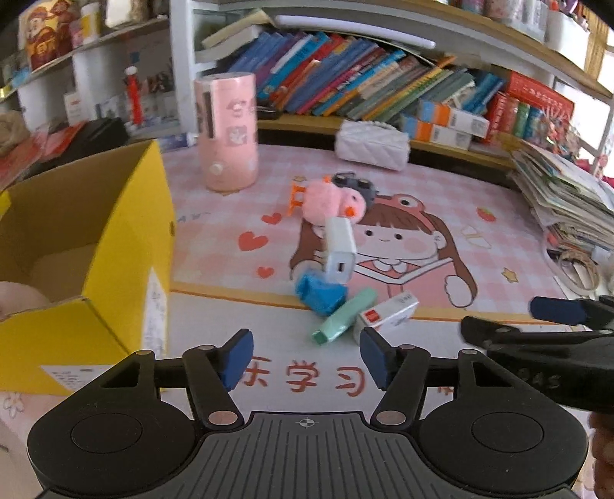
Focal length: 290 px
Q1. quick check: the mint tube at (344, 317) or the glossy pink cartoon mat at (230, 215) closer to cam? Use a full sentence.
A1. The nearer to the camera, of the mint tube at (344, 317) and the glossy pink cartoon mat at (230, 215), is the mint tube.

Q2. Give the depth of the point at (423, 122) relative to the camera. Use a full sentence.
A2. From the viewpoint of this photo, the point at (423, 122) is 478 millimeters away.

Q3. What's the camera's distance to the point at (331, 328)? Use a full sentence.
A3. The point at (331, 328) lies at roughly 216 millimeters from the camera.

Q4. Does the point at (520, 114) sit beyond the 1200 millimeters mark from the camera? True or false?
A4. false

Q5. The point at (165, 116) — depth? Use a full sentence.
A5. From the lens, the point at (165, 116) is about 647 millimeters away.

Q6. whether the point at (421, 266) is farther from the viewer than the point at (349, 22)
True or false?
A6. false

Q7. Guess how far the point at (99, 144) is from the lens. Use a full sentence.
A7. Measured from the camera, the point at (99, 144) is 499 millimeters away.

